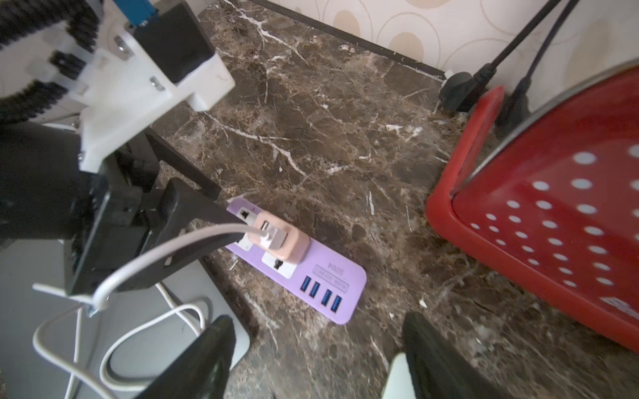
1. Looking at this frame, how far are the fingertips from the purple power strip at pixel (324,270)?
The fingertips are 10.9 centimeters from the purple power strip at pixel (324,270).
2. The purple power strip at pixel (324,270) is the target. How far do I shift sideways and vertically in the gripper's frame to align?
To line the gripper up with the purple power strip at pixel (324,270) in its own frame, it should move 0.5 centimeters right and 5.8 centimeters down.
